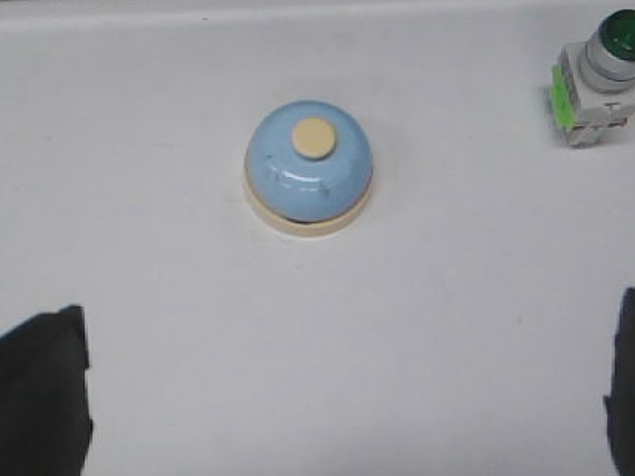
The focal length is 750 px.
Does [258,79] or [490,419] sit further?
[258,79]

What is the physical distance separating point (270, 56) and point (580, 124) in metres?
0.161

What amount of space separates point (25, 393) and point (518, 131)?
1.111 feet

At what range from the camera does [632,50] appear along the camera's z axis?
31.4 cm

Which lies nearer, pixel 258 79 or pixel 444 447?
pixel 444 447

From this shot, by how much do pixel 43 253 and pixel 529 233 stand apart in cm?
22.7

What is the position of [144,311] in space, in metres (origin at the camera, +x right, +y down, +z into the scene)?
(-0.076, 0.032, 0.342)

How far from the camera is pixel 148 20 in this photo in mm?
395

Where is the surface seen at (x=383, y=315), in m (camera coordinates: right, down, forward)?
(0.030, 0.035, 0.348)

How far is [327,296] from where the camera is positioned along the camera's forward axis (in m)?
0.350

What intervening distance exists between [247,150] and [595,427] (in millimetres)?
199

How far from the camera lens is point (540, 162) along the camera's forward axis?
15.03 inches

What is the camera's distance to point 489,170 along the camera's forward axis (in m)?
0.378

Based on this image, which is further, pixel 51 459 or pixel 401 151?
pixel 401 151

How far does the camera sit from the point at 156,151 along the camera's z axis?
1.212 ft

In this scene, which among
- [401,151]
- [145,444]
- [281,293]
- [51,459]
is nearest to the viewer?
[51,459]

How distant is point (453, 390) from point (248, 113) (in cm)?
16.7

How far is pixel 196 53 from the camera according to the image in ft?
1.282

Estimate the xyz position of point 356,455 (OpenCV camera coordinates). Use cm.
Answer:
(1.7, 9.1, 32.6)

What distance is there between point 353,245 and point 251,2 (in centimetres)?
14.8

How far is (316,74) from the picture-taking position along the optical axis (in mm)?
392

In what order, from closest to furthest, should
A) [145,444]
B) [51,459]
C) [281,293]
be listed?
[51,459], [145,444], [281,293]

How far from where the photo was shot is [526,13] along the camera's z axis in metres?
0.414
